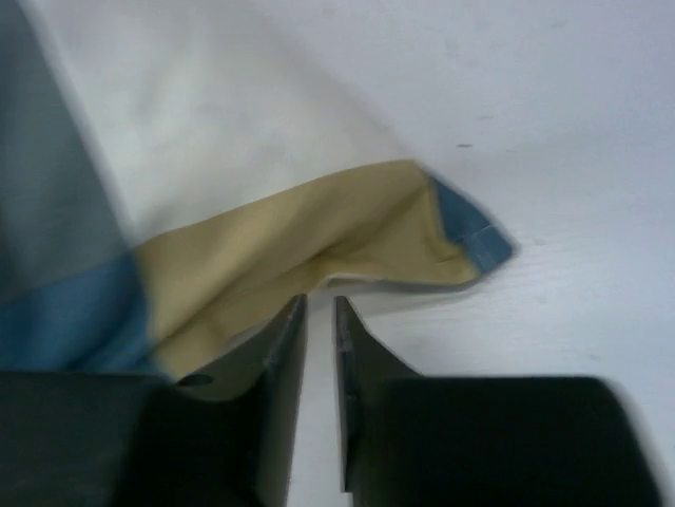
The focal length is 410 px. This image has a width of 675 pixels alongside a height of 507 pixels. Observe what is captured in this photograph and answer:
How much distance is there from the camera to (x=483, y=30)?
0.874 feet

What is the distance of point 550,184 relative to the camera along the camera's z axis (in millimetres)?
235

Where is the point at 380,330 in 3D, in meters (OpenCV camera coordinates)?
(0.026, 0.043, 0.256)

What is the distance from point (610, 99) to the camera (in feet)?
0.761

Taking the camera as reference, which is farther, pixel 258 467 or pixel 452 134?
pixel 452 134

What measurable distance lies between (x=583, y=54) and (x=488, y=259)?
0.137 metres

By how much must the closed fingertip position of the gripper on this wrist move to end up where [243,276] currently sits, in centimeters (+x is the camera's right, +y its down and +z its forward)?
(-4.5, -0.8, 7.3)

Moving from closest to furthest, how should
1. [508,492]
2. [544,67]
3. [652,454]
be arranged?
1. [508,492]
2. [652,454]
3. [544,67]

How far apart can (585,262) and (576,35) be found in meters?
0.138

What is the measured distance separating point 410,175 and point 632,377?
5.99 inches

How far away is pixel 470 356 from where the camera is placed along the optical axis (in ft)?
0.769

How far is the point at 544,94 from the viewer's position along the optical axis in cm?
24.5

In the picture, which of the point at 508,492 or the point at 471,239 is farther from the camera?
the point at 471,239

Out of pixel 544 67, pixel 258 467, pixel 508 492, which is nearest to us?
pixel 508 492

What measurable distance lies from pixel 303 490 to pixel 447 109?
0.845 feet

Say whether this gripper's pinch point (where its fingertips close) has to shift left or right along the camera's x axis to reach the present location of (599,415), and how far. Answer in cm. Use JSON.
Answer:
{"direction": "right", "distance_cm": 2.7}

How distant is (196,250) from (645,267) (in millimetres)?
236

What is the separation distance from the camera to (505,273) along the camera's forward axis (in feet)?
0.772

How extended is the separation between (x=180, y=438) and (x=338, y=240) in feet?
0.607

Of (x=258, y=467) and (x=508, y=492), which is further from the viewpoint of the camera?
(x=258, y=467)

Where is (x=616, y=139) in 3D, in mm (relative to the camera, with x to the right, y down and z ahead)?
(155, -67, 227)

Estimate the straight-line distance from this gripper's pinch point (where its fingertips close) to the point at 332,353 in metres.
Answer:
0.123

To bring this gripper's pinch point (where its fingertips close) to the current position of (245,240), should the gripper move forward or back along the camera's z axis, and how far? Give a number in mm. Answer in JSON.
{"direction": "forward", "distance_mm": 60}

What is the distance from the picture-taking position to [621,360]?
0.208m

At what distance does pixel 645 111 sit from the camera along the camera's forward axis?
0.224m

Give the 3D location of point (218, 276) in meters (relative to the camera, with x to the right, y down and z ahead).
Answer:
(-0.062, 0.008, 0.215)

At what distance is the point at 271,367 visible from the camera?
0.278 feet
